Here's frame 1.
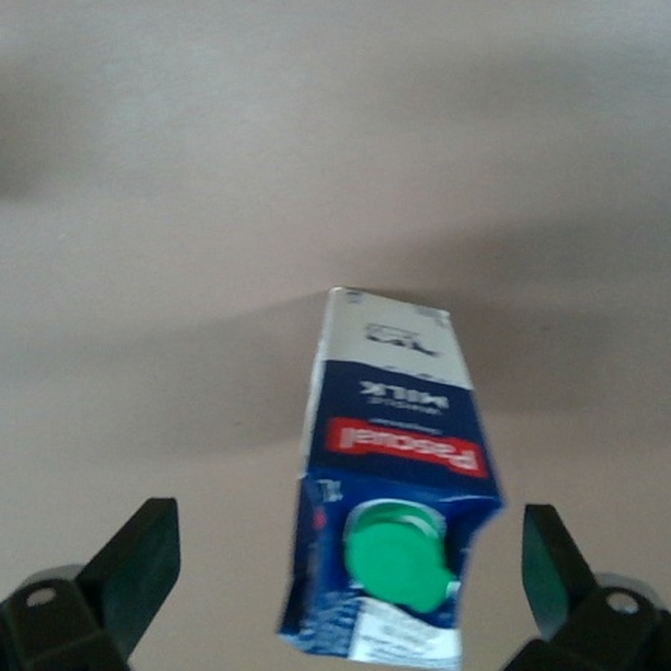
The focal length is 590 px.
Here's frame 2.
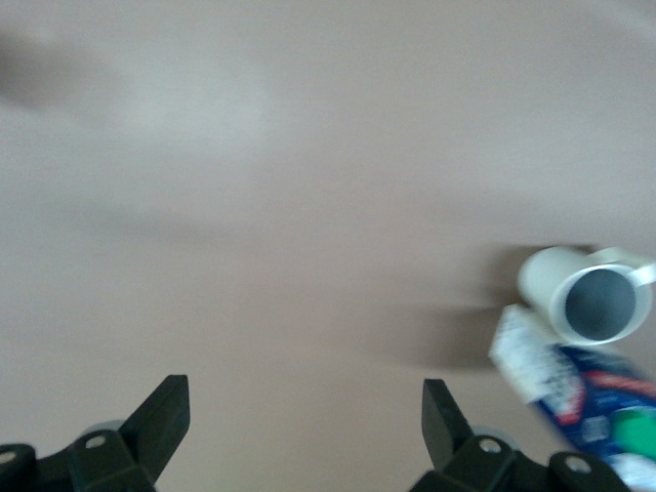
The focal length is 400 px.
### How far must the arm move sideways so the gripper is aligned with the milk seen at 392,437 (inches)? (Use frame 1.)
Around 0.5 in right.

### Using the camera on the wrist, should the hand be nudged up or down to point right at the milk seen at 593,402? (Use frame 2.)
Shift down, then it points at the milk seen at 593,402.

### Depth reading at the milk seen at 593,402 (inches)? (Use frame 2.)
Somewhere near 13.1 in.

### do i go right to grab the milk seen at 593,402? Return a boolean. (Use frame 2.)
true

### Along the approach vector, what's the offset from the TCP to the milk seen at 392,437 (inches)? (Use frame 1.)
2.0 in.

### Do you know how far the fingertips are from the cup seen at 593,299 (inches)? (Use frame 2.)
It's 16.2 in.

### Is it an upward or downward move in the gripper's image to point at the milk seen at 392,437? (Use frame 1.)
Up in the wrist-cam view.

